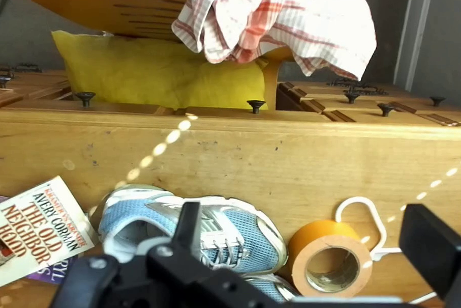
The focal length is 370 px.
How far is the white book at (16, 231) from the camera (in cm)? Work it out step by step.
Physical span ≈ 10.7 cm
Opposite edges: (3, 201), (35, 271)
Span in the image = √((35 - 3)² + (271 - 201)²) = 77 px
Depth = focal length × physical span / span in the image = 370 × 10.7 / 77 = 51.4 cm
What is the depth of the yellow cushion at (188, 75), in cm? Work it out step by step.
Physical span ≈ 39.0 cm
Opposite edges: (65, 64), (264, 83)
Span in the image = √((264 - 65)² + (83 - 64)²) = 200 px
Depth = focal length × physical span / span in the image = 370 × 39.0 / 200 = 72.2 cm
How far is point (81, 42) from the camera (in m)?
0.714
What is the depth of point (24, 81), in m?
0.817
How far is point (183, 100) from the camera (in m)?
0.721
